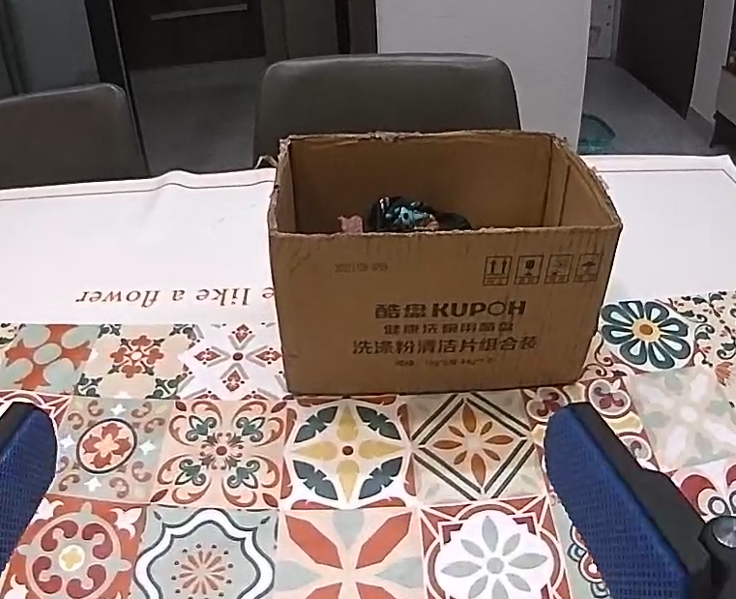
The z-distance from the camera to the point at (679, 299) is 0.5 m.
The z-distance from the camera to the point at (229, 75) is 3.2 m.
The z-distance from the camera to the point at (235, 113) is 2.7 m.
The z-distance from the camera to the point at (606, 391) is 0.5 m.
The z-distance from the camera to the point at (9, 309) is 0.5 m.
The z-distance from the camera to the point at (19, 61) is 1.5 m.
